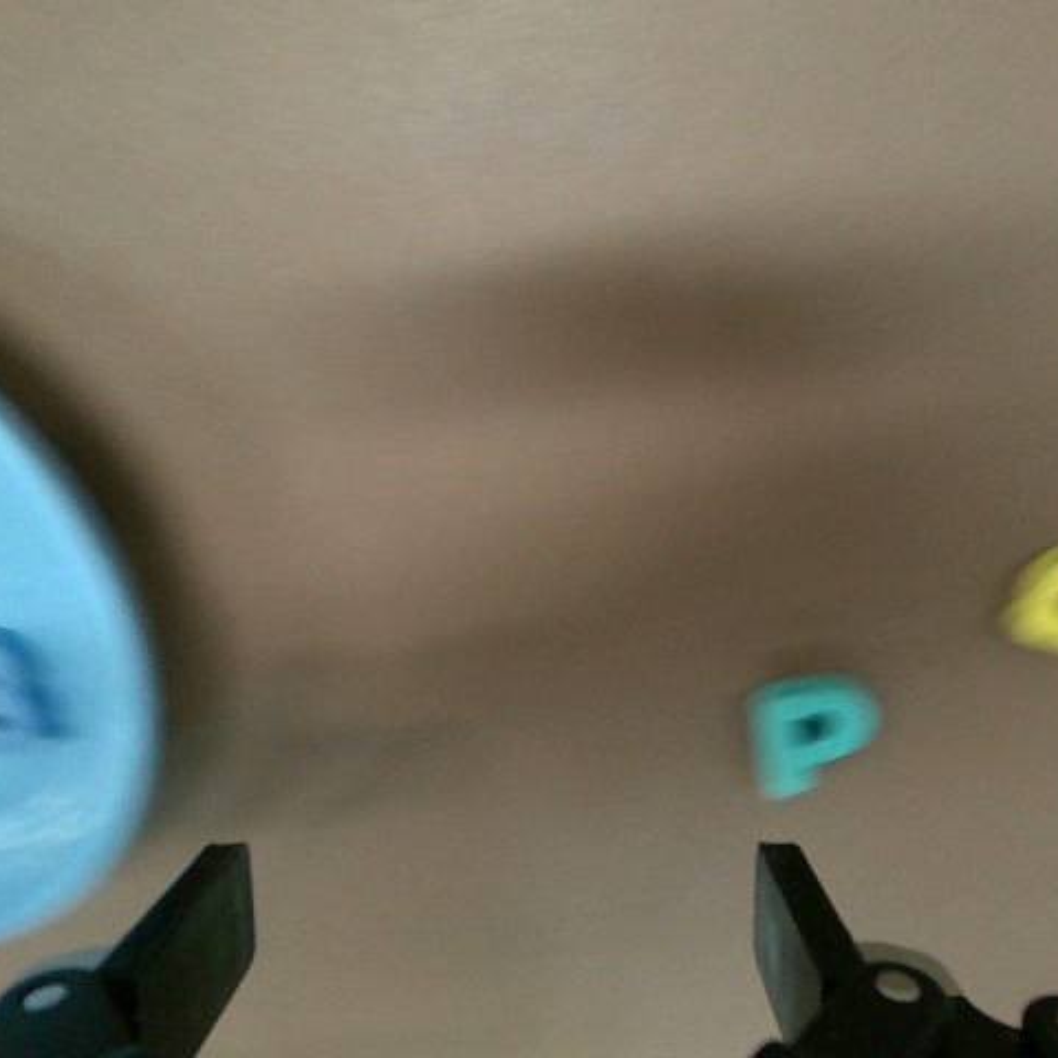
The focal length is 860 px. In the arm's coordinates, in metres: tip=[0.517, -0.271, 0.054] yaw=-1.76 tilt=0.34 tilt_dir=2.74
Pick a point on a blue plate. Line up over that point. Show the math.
Blue plate: at (3, 695)
Spot straight below the gripper: (537, 679)
Error right in the picture: about -0.142 m
Error up in the picture: about -0.004 m
Picture right, in the arm's axes = (cos(yaw), sin(yaw)) = (cos(-1.76), sin(-1.76)) = (-0.188, -0.982)
Picture up, in the arm's axes = (-sin(yaw), cos(yaw)) = (0.982, -0.188)
Move = error right * picture right + error up * picture up = -0.142 * (-0.188, -0.982) + (-0.004) * (0.982, -0.188) = (0.023, 0.140) m
Target = tip + move = (0.517, -0.271) + (0.023, 0.140) = (0.540, -0.131) m
Distance to move = sqrt(0.023^2 + 0.140^2) = 0.142 m
Lined up before moving (within 0.02 m)? 0.142 >= 0.02, so no
